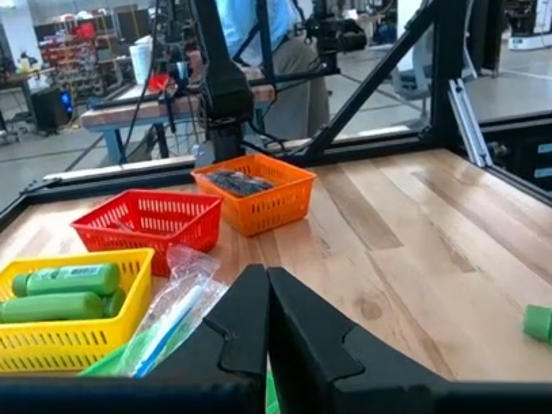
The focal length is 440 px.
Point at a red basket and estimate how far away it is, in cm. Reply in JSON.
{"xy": [170, 219], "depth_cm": 56.2}
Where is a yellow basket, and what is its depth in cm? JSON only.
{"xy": [52, 345], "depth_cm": 34.4}
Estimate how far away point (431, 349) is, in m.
0.323
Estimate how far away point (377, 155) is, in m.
0.734
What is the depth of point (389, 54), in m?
0.677
